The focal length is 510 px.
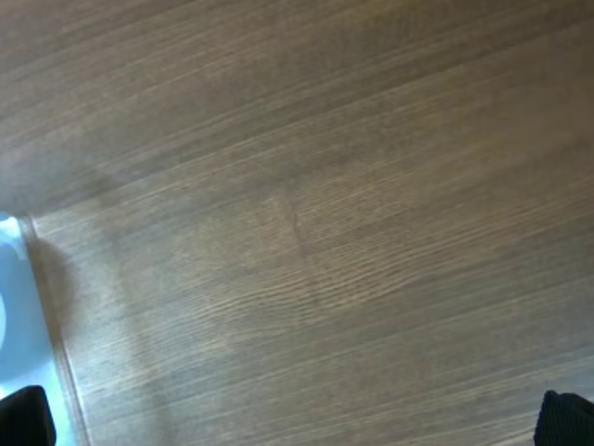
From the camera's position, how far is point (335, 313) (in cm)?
37.1

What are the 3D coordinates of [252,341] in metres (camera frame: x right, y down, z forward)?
(-0.033, 0.088, 0.378)

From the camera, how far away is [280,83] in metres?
0.399

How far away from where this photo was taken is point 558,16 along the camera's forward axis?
36.9cm

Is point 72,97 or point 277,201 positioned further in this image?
point 72,97

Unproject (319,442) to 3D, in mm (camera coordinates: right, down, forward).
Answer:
(17, 157, 361)

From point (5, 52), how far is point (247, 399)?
0.361 m

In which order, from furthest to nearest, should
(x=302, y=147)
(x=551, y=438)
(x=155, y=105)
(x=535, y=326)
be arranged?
(x=155, y=105), (x=302, y=147), (x=535, y=326), (x=551, y=438)

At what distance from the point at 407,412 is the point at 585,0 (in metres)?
0.327

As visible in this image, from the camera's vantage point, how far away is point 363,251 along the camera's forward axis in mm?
373

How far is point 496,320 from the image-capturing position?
351 millimetres

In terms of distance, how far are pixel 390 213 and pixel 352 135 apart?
0.066 m

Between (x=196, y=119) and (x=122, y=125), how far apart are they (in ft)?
0.207

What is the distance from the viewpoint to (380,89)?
38.5cm

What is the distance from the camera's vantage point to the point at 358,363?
36.4 centimetres

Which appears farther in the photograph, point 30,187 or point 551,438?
point 30,187

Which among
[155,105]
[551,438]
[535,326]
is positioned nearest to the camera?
[551,438]

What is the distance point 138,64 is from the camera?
0.422m

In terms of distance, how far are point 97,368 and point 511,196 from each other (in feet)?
1.110

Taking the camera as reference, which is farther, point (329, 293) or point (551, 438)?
point (329, 293)

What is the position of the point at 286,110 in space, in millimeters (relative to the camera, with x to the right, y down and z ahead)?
(-7, -87, 395)

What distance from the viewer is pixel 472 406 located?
13.65 inches

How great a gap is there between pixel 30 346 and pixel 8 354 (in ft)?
0.059
